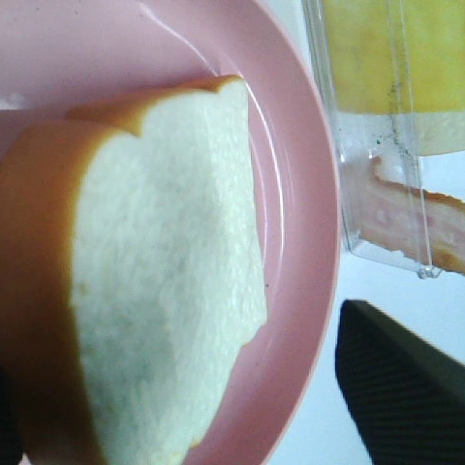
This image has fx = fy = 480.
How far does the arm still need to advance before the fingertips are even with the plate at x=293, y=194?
11.6 centimeters
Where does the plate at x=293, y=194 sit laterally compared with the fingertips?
right by 5.2 centimeters
